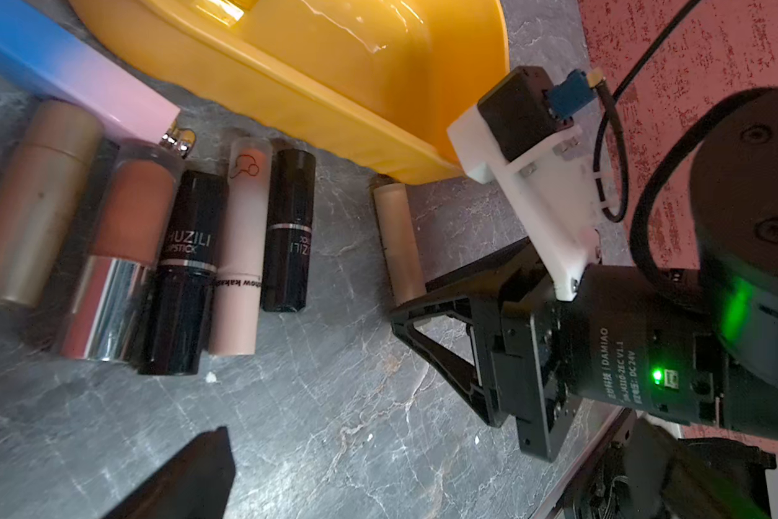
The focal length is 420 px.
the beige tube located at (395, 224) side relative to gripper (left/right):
left
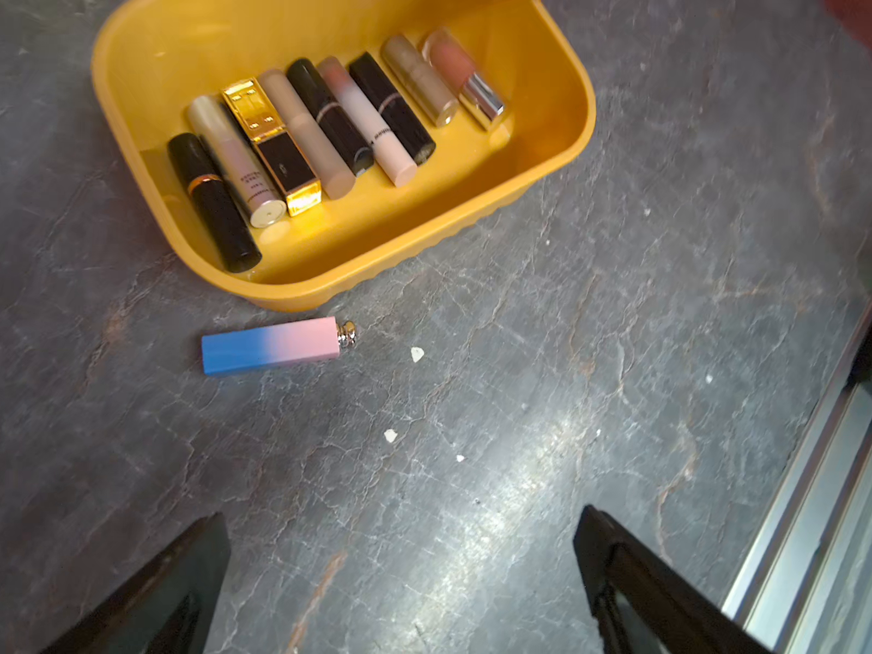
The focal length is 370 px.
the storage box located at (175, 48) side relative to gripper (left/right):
left
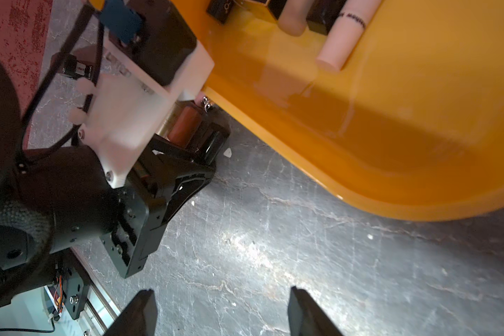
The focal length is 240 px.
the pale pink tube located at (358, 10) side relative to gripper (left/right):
right
